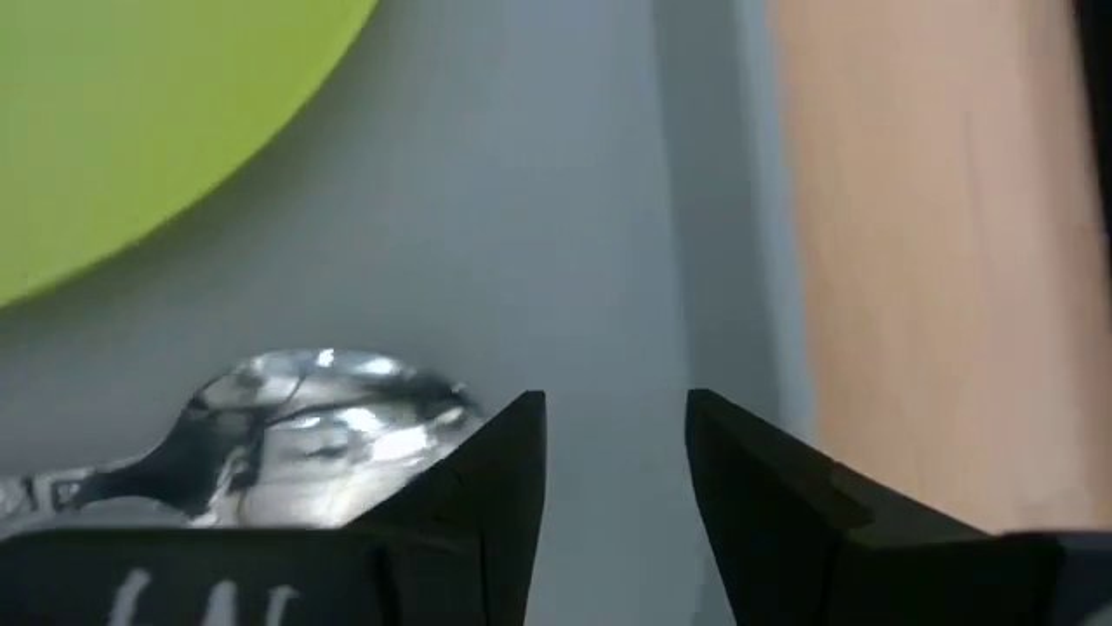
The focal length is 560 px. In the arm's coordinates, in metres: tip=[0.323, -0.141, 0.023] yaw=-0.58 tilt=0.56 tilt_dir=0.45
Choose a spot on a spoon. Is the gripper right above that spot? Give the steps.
Spoon: at (310, 432)
Where the gripper would land: (562, 404)
Gap right in the picture ≈ -0.057 m
Gap up in the picture ≈ -0.006 m
Picture right, in the arm's axes = (cos(yaw), sin(yaw)) = (cos(-0.58), sin(-0.58)) = (0.836, -0.548)
Picture up, in the arm's axes = (-sin(yaw), cos(yaw)) = (0.548, 0.836)
Move = gap right · picture right + gap up · picture up = -0.057 · (0.836, -0.548) + (-0.006) · (0.548, 0.836) = (-0.051, 0.026) m
Target = tip + move = (0.323, -0.141) + (-0.051, 0.026) = (0.272, -0.115) m
Length of the move = √((-0.051)² + 0.026²) = 0.057 m
Lined up (within 0.02 m)? 0.057 ≥ 0.02, so no
